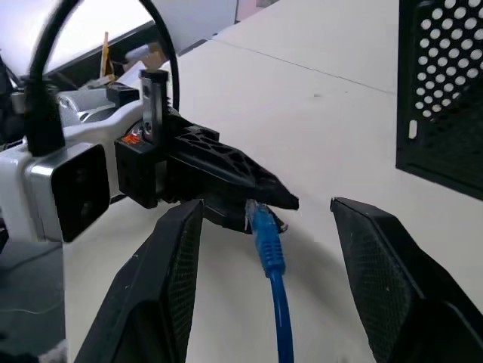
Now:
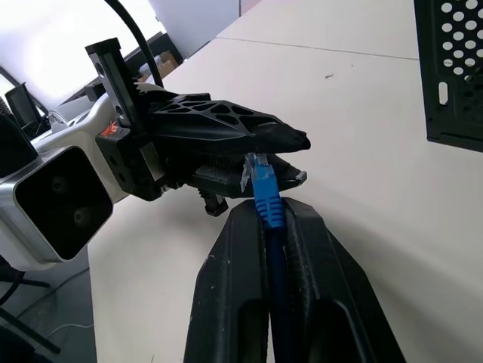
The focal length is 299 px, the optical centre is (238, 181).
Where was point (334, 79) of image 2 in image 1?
[322, 101]
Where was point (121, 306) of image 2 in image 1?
[96, 289]
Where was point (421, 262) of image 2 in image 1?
hidden
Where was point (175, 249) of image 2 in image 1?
hidden
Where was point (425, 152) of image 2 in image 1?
[392, 178]
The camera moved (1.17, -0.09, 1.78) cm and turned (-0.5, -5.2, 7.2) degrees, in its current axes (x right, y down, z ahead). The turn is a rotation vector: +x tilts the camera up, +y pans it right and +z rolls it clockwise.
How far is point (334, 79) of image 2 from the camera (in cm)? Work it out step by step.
Match in image 1: (322, 101)
Lens distortion: small
Without the rotation = (322, 101) rotated by (0.5, 5.2, -7.2) degrees = (341, 84)
Shift in x = 341 - 334 = 7 px, too small to triangulate
Depth by eye: about 33.0 cm
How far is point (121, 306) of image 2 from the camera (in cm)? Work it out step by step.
Match in image 1: (96, 289)
Lens distortion: small
Without the rotation = (96, 289) rotated by (0.5, 5.2, -7.2) degrees = (142, 297)
Shift in x = 142 - 121 = 21 px
Pixels from centre = 142 - 238 = -96 px
Depth = (focal length * move right - pixels from centre * move ahead) / shift = (299 * 1.17 - (-96) * 1.78) / 21 = (349.83 - (-170.88)) / 21 = 520.71 / 21 = 24.8 cm
